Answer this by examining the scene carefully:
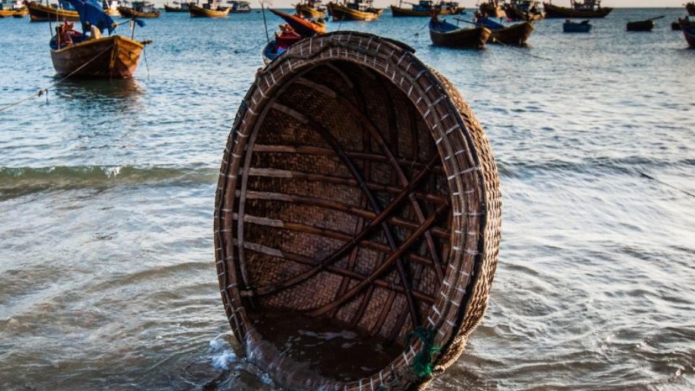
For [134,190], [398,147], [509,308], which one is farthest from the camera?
[134,190]

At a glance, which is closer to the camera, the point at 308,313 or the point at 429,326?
the point at 429,326

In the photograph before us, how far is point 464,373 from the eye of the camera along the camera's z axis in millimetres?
3907

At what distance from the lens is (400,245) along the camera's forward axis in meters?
3.86

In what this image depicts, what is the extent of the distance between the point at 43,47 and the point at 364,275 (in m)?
42.5

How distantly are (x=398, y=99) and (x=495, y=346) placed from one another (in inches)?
68.2

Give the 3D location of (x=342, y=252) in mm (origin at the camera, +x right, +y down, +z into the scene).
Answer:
(-39, 367, 4098)

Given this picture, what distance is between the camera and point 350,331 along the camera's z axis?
399 centimetres

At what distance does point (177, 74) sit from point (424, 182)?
21.4 metres

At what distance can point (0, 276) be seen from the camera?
5.09 meters

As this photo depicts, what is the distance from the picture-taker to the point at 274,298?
4.15 metres

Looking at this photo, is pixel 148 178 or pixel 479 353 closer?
pixel 479 353

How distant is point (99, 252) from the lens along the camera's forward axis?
577cm

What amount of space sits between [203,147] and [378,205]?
23.9 feet

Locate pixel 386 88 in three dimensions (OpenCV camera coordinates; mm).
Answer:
(231, -647, 3896)

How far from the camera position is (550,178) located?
8901 mm

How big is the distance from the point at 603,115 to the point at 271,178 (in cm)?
1224

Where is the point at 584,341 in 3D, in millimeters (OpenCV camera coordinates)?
(1549, 961, 4380)

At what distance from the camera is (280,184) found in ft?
13.8

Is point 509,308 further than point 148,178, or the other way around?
point 148,178

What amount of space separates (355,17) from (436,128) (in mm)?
61940

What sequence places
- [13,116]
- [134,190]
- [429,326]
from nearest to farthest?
[429,326] → [134,190] → [13,116]

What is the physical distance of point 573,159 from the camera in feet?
32.9
